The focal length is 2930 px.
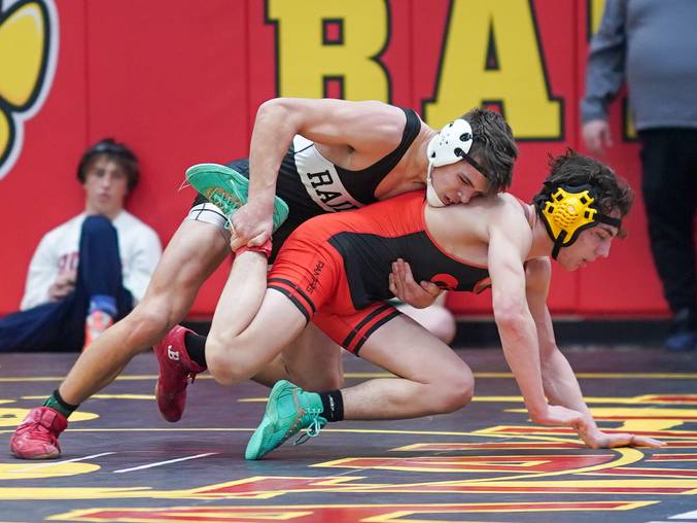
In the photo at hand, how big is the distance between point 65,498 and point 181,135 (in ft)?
32.1

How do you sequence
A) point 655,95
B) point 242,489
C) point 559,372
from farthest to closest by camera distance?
point 655,95 > point 559,372 > point 242,489

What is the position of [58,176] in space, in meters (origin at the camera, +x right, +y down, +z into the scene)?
(-1.63, -0.48, 16.47)

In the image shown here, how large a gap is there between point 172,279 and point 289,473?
4.09 feet

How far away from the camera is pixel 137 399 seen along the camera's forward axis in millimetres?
11296

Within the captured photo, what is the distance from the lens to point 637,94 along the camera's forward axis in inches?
602

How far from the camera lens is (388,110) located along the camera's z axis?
8.82 metres

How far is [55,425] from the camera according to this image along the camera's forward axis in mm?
8367

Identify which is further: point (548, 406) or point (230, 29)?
point (230, 29)

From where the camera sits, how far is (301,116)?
8648 mm

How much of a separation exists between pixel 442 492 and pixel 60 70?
387 inches

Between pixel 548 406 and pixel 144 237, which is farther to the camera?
pixel 144 237

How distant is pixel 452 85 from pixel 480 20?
0.39 m

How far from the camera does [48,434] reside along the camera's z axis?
8.27 metres

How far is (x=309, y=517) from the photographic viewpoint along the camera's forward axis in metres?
6.21

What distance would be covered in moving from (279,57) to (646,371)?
12.1 feet

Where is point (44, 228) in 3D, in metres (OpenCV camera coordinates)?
(-1.71, -0.19, 16.50)

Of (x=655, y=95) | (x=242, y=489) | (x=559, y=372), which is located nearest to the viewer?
(x=242, y=489)

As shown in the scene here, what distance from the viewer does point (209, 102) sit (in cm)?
1639

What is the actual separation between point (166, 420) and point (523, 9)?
6.71 meters

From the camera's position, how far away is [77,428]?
9.58m

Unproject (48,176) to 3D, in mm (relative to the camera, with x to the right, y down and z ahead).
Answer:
(-1686, -478, 16483)
